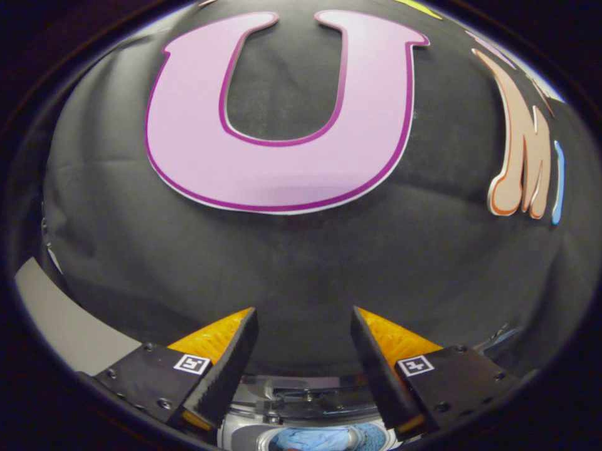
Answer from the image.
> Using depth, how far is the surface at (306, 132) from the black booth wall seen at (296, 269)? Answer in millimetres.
Just about 143 millimetres.
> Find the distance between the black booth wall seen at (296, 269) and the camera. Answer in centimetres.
The depth is 20 centimetres.
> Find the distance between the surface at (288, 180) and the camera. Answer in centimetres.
Somewhere near 16 centimetres.
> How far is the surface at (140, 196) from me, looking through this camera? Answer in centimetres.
Somewhere near 17 centimetres.
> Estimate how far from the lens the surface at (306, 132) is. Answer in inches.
The camera is 6 inches from the surface at (306, 132).
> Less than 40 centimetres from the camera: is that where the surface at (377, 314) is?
yes
